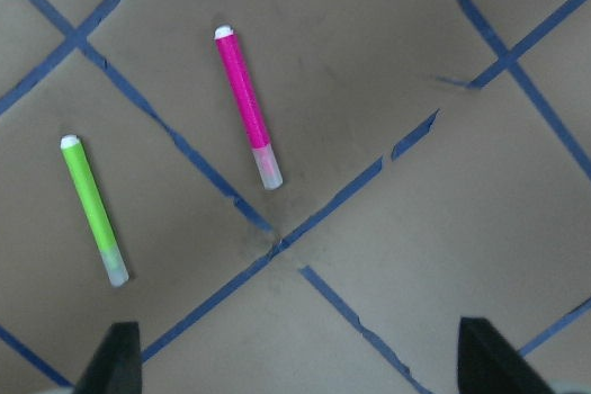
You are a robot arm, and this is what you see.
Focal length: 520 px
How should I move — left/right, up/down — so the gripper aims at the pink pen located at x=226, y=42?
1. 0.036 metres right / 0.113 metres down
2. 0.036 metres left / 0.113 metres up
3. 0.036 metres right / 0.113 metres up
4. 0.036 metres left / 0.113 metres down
2. 0.036 metres left / 0.113 metres up
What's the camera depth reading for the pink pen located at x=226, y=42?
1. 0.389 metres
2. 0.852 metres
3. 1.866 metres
1. 0.389 metres
